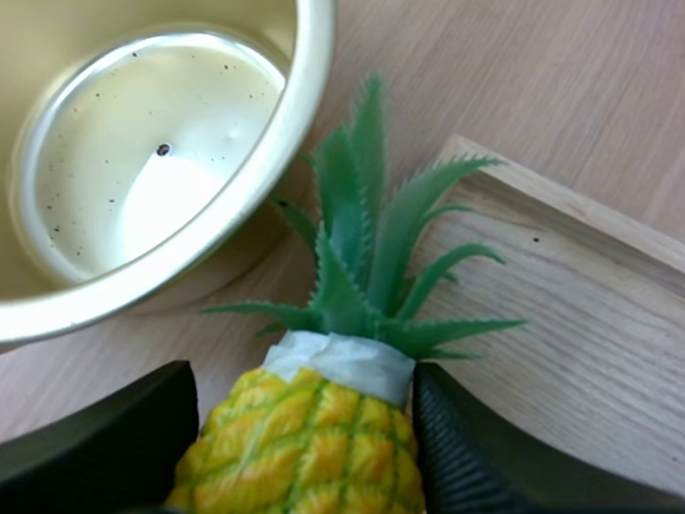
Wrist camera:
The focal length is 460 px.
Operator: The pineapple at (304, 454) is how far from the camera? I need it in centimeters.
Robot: 8.7 cm.
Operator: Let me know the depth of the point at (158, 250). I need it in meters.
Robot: 0.104 m.
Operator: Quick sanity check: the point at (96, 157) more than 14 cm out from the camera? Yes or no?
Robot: Yes.
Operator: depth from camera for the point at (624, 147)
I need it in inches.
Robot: 6.7 in.
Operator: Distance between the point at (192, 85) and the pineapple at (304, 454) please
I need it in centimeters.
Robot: 17.0 cm.
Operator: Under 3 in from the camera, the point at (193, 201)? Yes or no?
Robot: No.
